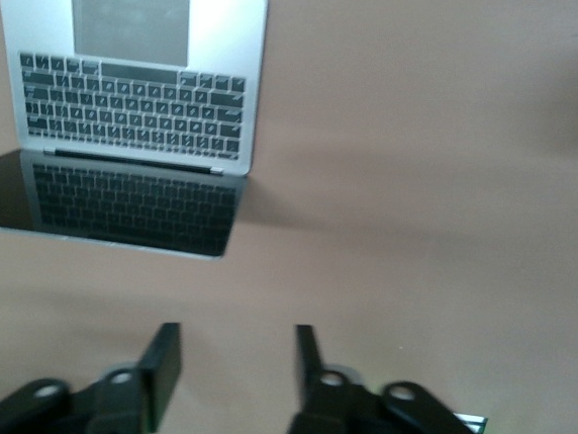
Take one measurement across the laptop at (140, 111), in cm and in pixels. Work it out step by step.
Actual size ≈ 30.4 cm
Opposite edges: (12, 93), (253, 127)
Size in pixels = √((253 − 12)² + (127 − 93)²) = 243 px
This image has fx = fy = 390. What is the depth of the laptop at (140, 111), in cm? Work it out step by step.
Depth = focal length × actual size ÷ size in pixels = 390 × 30.4 ÷ 243 = 48.8 cm
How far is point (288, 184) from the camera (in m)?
0.516
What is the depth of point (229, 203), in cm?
42.4
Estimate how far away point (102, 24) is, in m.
0.448
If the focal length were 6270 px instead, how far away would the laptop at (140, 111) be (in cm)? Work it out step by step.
Depth = focal length × actual size ÷ size in pixels = 6270 × 30.4 ÷ 243 = 784.4 cm
